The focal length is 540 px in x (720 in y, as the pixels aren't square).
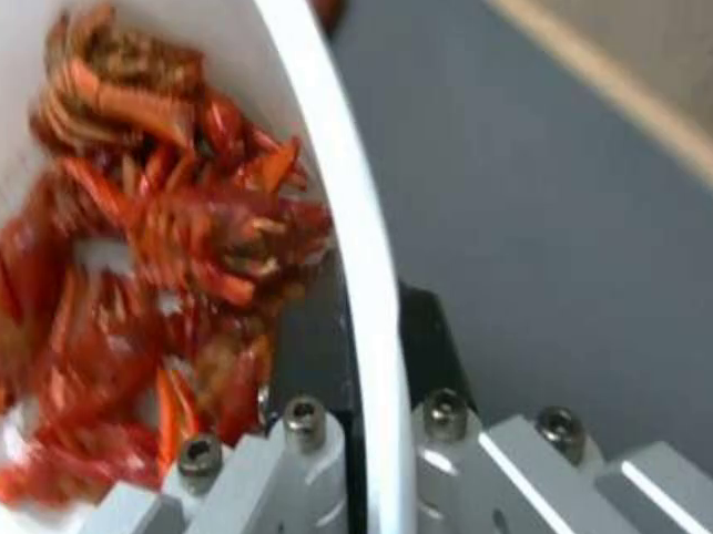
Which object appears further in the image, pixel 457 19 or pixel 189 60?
pixel 457 19

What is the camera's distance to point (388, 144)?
33.2 centimetres

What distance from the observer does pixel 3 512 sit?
192 millimetres

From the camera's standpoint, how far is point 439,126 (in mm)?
312

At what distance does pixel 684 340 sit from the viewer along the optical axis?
0.239 meters

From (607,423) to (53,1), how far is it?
25.8cm

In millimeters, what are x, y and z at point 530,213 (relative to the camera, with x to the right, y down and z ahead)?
(86, -20, 279)

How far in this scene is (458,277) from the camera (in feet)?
0.985

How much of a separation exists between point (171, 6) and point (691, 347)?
0.740 feet

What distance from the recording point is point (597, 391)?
257 millimetres

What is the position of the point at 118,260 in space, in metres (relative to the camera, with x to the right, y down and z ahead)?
(-0.087, -0.001, 0.193)

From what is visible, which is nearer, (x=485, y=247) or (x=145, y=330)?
(x=145, y=330)

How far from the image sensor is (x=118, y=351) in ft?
0.589

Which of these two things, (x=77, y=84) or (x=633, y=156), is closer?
(x=77, y=84)

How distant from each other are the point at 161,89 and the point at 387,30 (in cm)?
19.2

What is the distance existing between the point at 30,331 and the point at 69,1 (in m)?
0.091

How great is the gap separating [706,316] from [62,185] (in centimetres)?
25.7

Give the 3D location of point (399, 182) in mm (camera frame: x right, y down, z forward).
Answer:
(25, -38, 326)

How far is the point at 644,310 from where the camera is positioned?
248 millimetres

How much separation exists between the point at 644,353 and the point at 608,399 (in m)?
0.021

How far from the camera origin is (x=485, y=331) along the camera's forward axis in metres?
0.290
